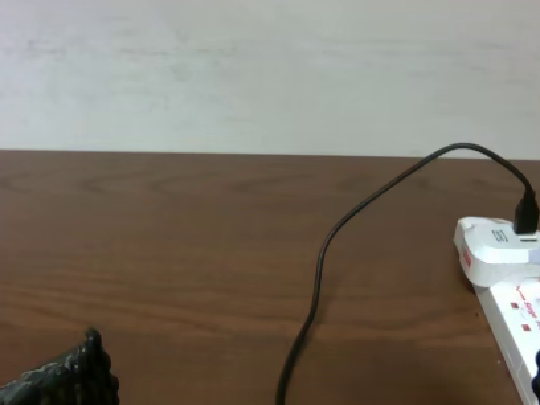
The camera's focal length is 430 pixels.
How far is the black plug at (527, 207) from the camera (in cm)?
33.8
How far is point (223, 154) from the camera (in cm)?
62.4
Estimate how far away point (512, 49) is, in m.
0.535
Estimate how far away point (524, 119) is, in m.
0.581
